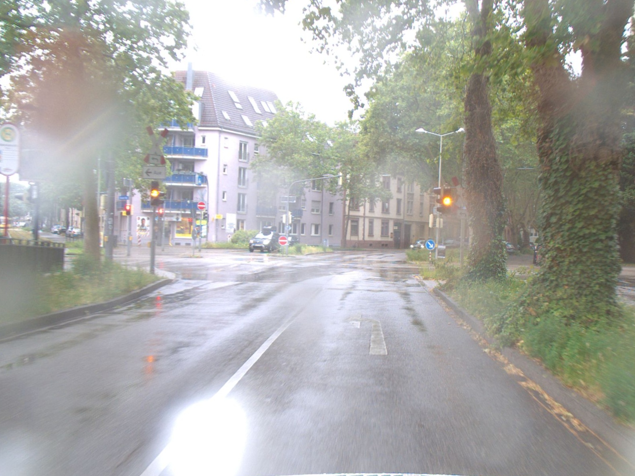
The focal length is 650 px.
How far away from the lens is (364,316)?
12542 mm

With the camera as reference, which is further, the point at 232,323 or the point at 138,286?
the point at 138,286

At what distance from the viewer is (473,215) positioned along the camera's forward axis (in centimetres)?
1753

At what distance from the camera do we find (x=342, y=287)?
19.1m

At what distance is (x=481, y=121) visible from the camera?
54.7 ft

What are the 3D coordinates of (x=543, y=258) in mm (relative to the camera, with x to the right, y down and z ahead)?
(3267, 280, 9218)

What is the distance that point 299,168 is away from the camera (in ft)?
219

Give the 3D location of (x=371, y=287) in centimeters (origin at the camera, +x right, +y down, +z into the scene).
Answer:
(165, 143, 1962)

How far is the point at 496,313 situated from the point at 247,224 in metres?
64.1

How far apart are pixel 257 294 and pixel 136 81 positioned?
26.6 metres

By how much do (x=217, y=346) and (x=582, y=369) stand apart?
16.0ft

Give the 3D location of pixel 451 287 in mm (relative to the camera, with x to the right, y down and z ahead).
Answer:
(3657, 1288, 17453)

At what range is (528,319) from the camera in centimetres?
889

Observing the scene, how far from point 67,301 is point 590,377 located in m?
9.76

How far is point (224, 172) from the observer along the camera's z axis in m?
70.3

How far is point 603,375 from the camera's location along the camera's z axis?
5177mm

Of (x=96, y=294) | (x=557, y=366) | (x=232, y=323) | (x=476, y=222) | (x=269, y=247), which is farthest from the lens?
(x=269, y=247)

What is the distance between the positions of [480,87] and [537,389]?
11.1 m

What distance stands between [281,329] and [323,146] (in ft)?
201

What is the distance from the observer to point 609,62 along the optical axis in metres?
8.31

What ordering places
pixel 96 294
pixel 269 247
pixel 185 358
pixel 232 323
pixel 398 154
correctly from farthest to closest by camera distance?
pixel 398 154
pixel 269 247
pixel 96 294
pixel 232 323
pixel 185 358

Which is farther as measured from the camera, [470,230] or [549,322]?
[470,230]
